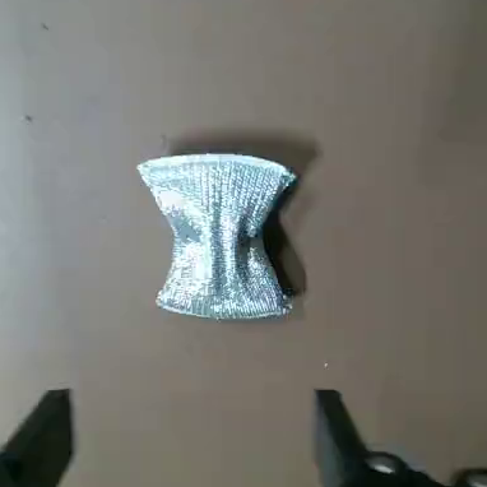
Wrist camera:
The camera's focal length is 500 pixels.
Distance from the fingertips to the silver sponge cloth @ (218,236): 6.6 inches.
